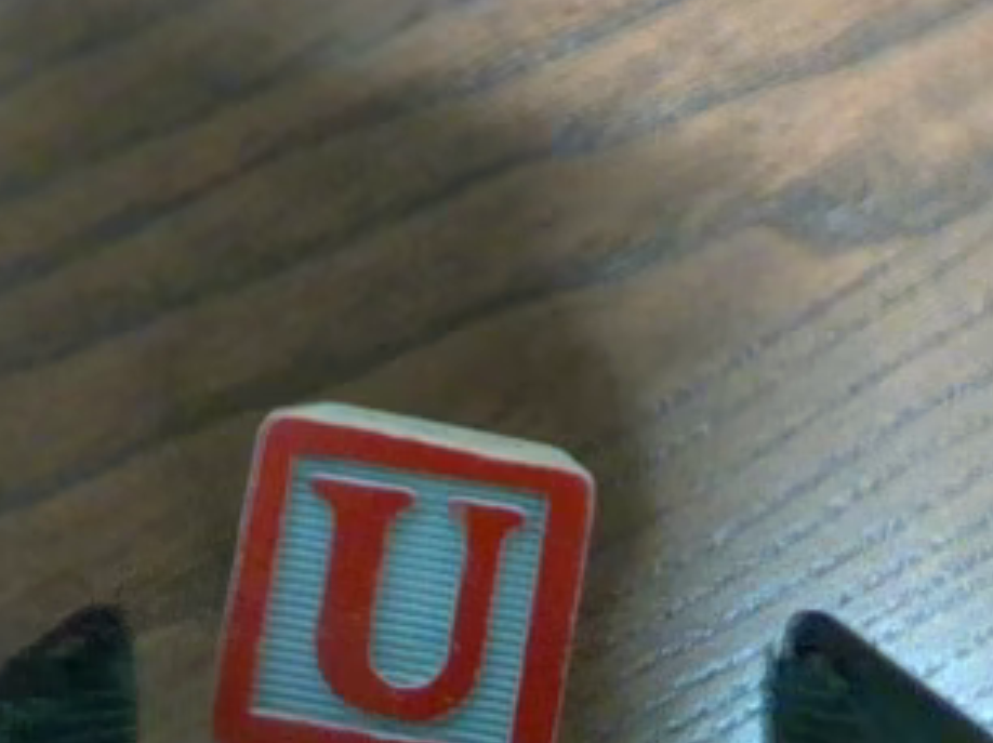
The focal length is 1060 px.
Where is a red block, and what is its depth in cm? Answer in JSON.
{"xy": [416, 523], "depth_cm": 9.3}
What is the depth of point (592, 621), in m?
0.122
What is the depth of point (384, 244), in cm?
12.7
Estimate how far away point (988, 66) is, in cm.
12.7
